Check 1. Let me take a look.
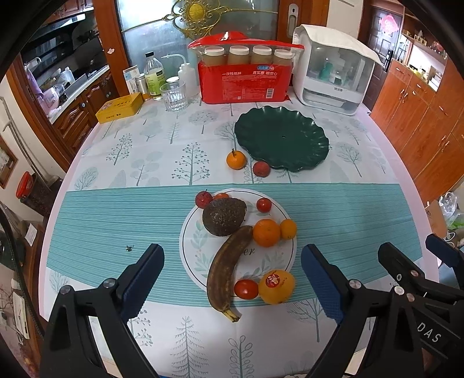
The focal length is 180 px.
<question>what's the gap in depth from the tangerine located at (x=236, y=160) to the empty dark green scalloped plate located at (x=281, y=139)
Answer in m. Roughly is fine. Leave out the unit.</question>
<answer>0.06</answer>
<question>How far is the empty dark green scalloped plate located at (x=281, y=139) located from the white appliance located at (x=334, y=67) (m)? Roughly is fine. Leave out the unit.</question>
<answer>0.35</answer>
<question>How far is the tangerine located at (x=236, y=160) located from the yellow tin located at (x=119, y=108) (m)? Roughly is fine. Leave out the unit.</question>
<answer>0.50</answer>
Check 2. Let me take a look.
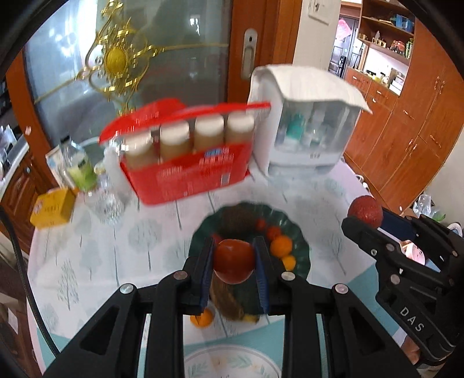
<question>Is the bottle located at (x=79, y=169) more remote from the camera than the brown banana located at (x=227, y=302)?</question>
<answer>yes</answer>
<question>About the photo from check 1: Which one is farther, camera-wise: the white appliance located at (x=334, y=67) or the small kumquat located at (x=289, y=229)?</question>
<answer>white appliance</answer>
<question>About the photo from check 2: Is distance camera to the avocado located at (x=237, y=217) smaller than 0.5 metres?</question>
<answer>yes</answer>
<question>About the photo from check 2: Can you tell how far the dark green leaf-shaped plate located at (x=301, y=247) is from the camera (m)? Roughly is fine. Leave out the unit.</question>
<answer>0.35</answer>
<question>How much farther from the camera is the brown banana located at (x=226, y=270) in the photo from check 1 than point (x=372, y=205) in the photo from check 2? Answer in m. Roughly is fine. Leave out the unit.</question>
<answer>0.14</answer>
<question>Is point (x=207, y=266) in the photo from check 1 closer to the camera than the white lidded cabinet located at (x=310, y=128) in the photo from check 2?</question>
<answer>yes</answer>
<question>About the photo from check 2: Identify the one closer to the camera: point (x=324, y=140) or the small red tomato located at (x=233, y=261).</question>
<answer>small red tomato located at (x=233, y=261)</answer>
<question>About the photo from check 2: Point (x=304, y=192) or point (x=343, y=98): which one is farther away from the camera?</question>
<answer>point (x=304, y=192)</answer>
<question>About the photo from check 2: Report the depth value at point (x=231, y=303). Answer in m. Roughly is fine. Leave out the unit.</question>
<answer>0.25</answer>
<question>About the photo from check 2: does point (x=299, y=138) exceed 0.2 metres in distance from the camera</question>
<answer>yes</answer>
